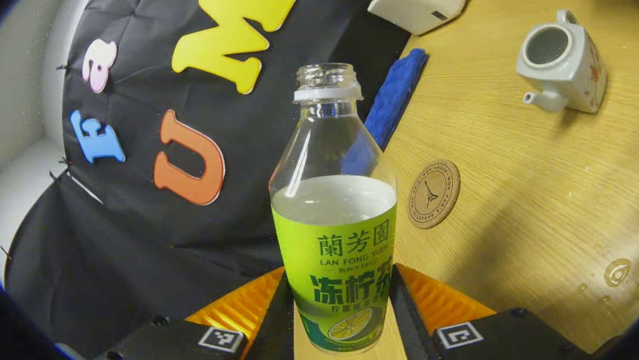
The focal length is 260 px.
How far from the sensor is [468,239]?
0.614ft

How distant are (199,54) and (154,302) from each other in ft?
2.976

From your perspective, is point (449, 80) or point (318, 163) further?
point (449, 80)

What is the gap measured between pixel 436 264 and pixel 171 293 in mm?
868

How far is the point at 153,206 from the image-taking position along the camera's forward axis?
738 mm

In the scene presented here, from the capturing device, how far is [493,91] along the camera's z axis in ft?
0.693

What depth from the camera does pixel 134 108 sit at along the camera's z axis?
615 millimetres

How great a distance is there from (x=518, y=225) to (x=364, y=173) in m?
0.142

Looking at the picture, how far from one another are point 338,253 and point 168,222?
86.8 centimetres

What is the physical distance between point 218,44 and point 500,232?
733mm

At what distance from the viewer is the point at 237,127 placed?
2.103 feet

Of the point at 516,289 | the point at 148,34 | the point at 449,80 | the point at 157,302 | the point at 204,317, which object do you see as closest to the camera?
the point at 204,317

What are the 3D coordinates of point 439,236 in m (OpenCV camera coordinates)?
(0.120, 0.067, 0.227)

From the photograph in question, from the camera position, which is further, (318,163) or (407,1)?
(407,1)

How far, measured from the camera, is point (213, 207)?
0.734 m

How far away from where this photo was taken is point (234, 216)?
2.450 ft

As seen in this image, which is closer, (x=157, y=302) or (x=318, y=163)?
(x=318, y=163)

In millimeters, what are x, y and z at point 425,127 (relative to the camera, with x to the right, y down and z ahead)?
(156, -87, 335)

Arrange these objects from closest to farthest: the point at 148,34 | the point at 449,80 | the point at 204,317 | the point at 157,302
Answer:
the point at 204,317, the point at 449,80, the point at 148,34, the point at 157,302

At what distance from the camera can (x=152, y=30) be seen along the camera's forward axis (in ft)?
1.665

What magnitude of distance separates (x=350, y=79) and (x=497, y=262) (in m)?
0.178

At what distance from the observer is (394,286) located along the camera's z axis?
12.0 centimetres

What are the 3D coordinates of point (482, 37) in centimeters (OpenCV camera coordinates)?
(22.9, -22.8, 24.4)
